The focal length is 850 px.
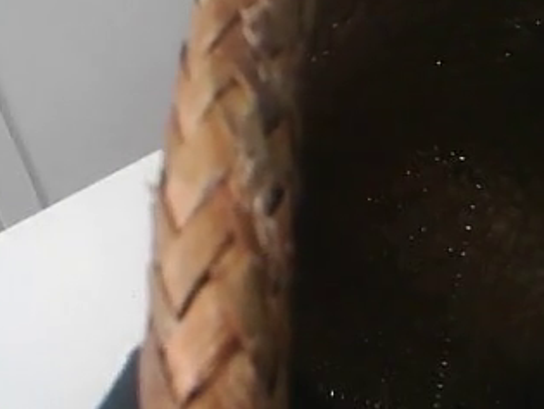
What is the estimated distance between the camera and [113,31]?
1.932ft

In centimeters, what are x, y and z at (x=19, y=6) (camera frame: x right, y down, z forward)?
(-16.5, -13.0, 54.2)

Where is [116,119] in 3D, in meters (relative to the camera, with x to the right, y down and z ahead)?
(-0.116, -0.064, 0.628)

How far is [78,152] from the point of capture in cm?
62.6

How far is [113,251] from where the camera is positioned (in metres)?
0.589

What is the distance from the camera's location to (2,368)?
1.698 feet

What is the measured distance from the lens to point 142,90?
627 mm

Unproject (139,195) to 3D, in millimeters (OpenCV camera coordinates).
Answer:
(-100, -6, 634)

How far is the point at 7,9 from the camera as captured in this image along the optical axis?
54.0 cm

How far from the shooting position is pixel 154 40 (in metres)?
0.612

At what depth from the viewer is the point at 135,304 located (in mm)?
540

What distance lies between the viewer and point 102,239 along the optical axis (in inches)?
23.65
